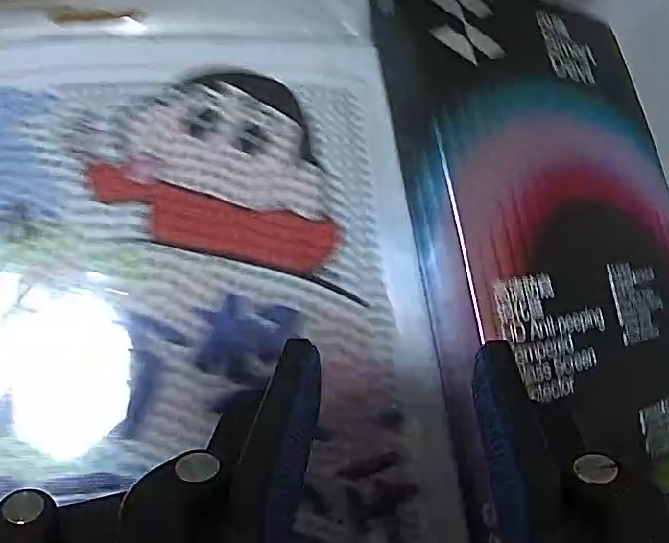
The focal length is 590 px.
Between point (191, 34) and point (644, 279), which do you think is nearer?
point (191, 34)

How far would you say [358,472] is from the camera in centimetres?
13.5

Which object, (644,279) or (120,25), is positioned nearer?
(120,25)

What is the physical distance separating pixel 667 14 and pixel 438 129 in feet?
0.39

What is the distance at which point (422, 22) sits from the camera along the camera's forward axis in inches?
6.76

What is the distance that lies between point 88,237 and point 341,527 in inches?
3.52

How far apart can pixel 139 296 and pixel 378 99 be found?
8.4 cm

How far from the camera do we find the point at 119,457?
0.12 m

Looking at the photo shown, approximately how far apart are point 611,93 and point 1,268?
200 mm

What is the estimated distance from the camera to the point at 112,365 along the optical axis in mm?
126

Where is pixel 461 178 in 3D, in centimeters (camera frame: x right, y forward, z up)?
(3.5, 16.0, 2.6)

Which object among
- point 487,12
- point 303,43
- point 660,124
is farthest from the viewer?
point 660,124

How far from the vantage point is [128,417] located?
0.12m

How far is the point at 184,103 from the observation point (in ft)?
0.47

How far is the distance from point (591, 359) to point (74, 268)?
14.0 centimetres

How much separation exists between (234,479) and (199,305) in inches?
2.36

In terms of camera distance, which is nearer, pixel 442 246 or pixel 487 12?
pixel 442 246

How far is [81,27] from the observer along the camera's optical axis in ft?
0.47

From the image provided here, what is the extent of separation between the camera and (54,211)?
0.427ft

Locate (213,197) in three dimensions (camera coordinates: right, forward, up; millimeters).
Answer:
(-29, 140, 18)

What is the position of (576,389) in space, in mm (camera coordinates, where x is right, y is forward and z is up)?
(67, 154, -34)

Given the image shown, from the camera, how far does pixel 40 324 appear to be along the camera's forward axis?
0.12 m

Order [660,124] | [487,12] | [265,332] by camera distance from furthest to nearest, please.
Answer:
1. [660,124]
2. [487,12]
3. [265,332]
